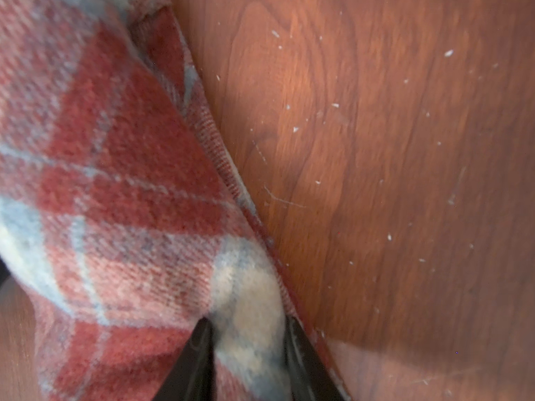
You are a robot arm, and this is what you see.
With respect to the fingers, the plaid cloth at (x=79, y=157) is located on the left.
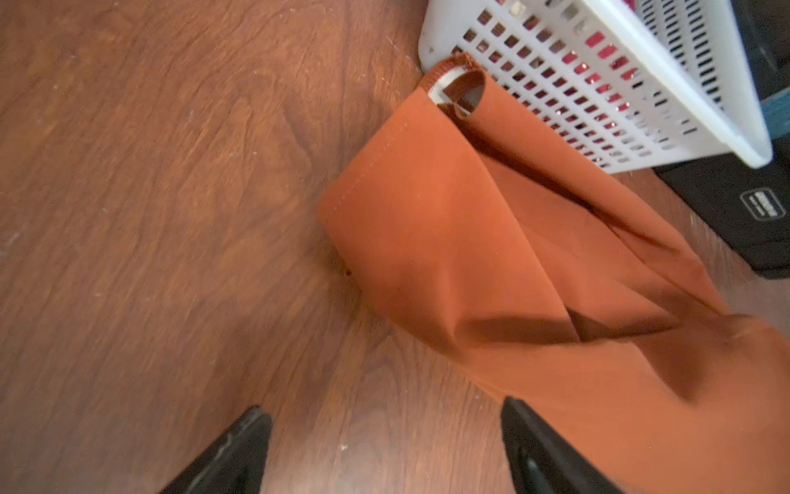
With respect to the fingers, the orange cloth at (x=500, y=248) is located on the right.
